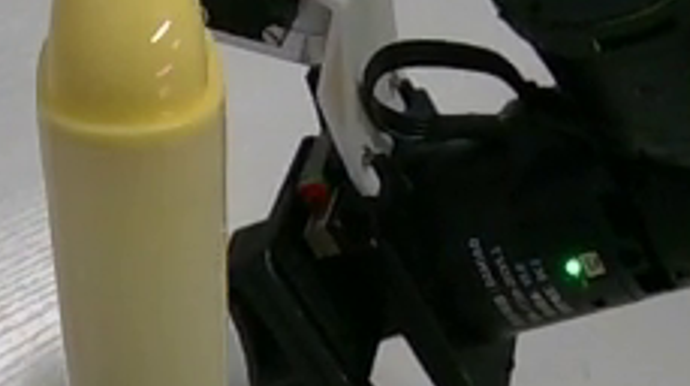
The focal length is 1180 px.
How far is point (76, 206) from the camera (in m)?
0.094
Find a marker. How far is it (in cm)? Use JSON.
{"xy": [137, 188], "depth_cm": 9.2}
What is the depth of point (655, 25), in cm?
22.4
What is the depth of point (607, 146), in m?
0.276
